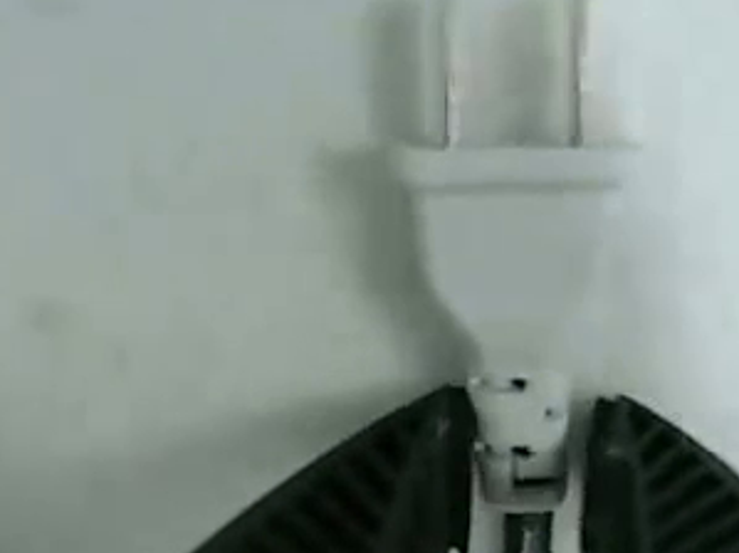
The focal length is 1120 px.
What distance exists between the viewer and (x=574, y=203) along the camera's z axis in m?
0.120

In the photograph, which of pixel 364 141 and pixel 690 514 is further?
pixel 364 141

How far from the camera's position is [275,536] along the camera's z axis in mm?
106

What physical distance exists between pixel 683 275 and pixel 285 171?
0.046 metres

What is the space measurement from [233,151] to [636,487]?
57 millimetres

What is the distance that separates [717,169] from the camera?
121 millimetres

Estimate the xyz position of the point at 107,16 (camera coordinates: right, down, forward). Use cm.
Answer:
(-2.8, -2.8, 12.7)

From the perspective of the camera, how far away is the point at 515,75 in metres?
0.124

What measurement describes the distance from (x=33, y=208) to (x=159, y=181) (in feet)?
0.047

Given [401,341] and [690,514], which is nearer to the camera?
[690,514]

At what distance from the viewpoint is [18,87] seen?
132 mm

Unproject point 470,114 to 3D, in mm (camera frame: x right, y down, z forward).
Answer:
(11, -18, 125)

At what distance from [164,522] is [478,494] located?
0.119 feet

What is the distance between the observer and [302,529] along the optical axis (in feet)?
0.350

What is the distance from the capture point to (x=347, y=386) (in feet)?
0.420

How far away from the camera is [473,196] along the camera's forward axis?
0.121 metres

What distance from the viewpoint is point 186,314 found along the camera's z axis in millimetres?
130

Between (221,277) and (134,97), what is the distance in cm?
2.2

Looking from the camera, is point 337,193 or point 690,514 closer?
point 690,514

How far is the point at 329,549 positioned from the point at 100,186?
0.052 m

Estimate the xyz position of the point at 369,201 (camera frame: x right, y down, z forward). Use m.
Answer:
(0.000, -0.008, 0.125)
